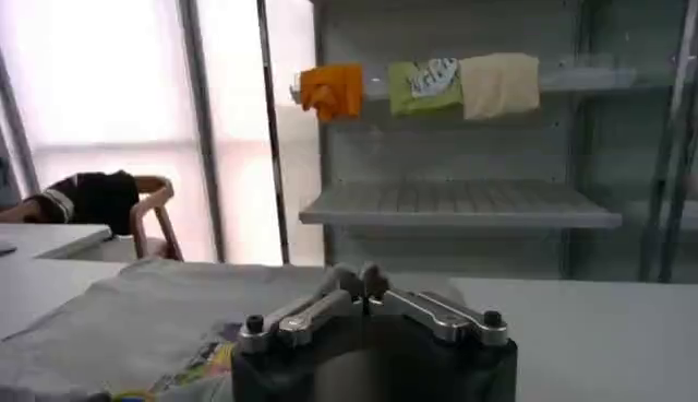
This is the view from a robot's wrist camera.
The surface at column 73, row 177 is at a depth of 1.71 m.
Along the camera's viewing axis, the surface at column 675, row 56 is 0.77 m out.
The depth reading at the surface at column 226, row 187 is 1.89 m.
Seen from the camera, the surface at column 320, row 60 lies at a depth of 1.39 m.
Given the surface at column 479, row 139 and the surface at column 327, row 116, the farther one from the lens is the surface at column 479, row 139.
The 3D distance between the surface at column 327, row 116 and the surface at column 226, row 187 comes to 1.06 m.
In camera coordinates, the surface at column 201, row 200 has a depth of 1.95 m.
